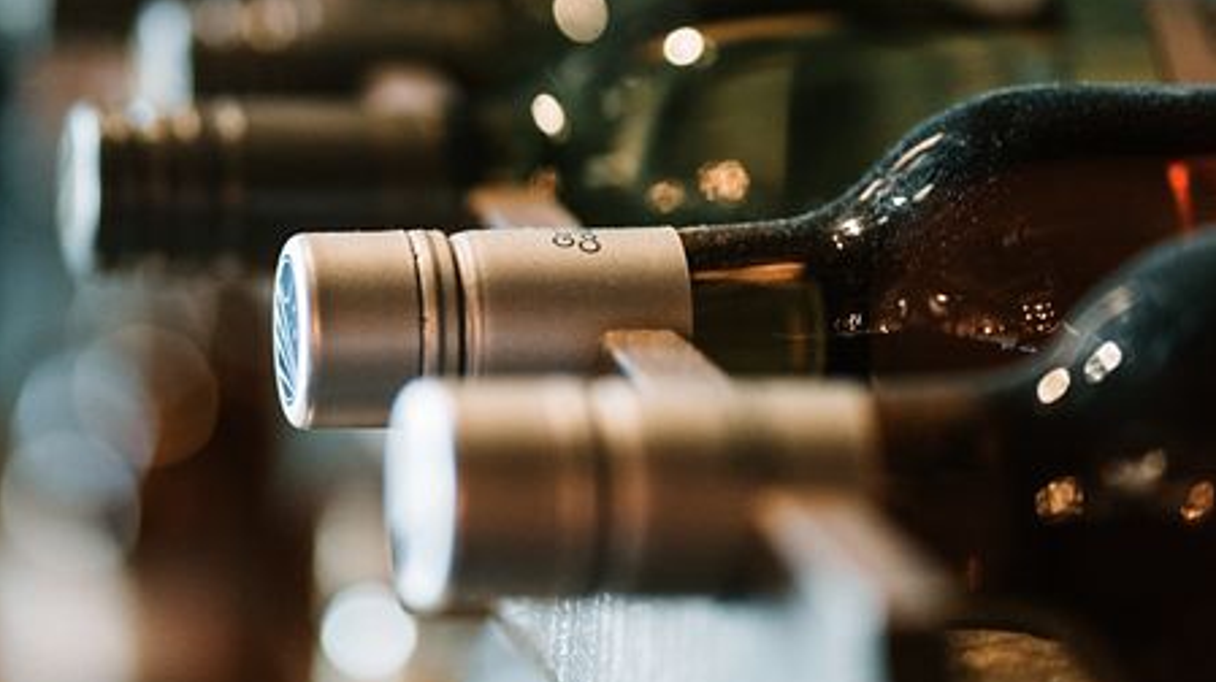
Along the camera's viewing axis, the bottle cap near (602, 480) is 45.3 cm out.
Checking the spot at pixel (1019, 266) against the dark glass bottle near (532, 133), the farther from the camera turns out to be the dark glass bottle near (532, 133).
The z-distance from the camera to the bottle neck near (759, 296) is 56.2 cm.
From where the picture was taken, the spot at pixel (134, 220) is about 68.3 cm away.
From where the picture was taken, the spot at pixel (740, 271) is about 56.2 cm away.
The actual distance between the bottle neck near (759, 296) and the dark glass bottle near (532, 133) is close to 16.8 cm.
